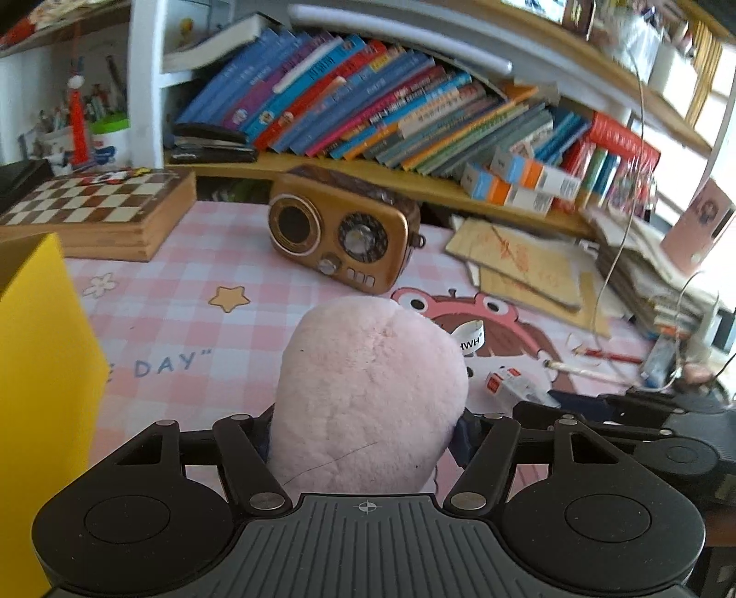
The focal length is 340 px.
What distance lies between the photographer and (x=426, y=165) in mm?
480

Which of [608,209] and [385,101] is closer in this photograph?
[385,101]

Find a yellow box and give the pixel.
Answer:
[37,369]

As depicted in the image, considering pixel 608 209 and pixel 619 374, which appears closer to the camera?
pixel 619 374

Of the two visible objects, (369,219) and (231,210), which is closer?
(369,219)

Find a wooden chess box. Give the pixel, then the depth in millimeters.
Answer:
(97, 212), 264 millimeters

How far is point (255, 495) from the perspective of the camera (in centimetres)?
6.1

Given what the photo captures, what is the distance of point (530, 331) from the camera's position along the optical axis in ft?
1.071

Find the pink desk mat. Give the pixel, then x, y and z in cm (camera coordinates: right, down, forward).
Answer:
(184, 285), at (-16.7, -3.0, 27.9)

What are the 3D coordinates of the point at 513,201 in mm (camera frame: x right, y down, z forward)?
(219, -177, 470)

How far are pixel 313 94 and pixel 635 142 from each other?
1.949 feet

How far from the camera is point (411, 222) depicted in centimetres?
27.2

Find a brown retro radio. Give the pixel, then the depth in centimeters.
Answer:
(342, 243), 29.1 centimeters

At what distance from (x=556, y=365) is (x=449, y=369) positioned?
23.6 cm

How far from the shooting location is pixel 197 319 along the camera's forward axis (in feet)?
0.836

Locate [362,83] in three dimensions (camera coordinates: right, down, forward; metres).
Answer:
(-0.010, -0.320, 0.392)

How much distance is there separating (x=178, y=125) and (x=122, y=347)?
1.108 ft

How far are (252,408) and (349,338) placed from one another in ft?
0.434

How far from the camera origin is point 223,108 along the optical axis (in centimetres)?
38.9

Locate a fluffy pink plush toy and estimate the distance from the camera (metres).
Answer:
(372, 386), 0.107 metres

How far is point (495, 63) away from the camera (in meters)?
0.357

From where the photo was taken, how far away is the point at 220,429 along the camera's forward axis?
90 mm
